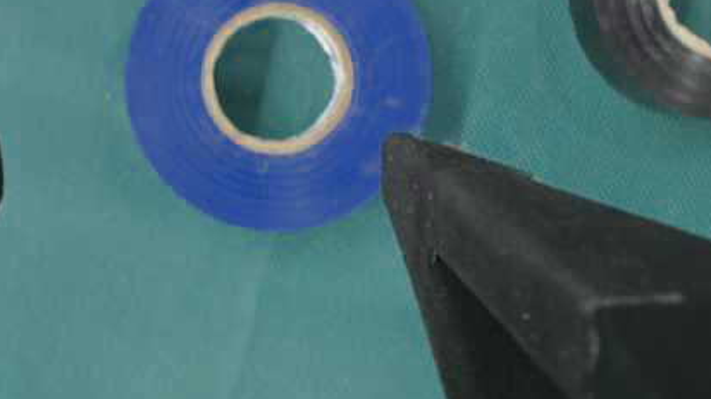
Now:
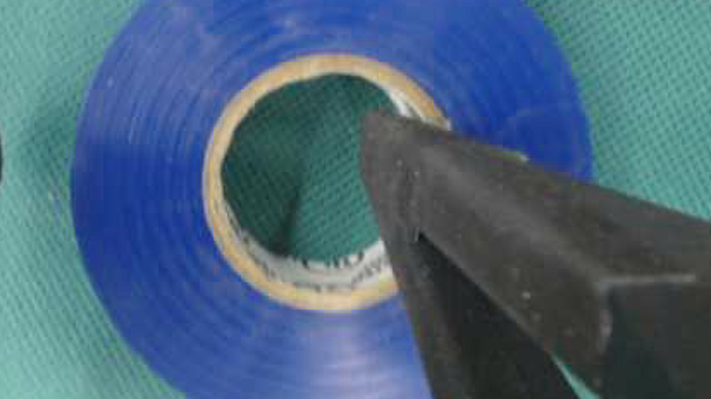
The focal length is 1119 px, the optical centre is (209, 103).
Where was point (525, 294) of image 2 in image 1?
on the gripper
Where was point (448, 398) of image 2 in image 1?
on the gripper
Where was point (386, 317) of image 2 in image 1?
[310, 157]
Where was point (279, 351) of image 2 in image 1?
[246, 178]
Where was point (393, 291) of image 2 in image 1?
[315, 142]
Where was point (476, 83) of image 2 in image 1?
[363, 21]
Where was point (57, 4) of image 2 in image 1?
out of view
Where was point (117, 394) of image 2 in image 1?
[146, 220]
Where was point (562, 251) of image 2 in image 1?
on the gripper
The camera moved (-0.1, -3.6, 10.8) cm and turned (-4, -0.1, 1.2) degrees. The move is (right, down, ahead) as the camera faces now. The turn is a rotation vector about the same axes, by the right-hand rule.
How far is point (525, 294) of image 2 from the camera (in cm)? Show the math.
Match in image 1: it moves with the camera, so can't triangulate
Estimated depth ≈ 9.9 cm
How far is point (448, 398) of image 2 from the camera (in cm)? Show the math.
Match in image 1: it moves with the camera, so can't triangulate
Estimated depth ≈ 12.4 cm
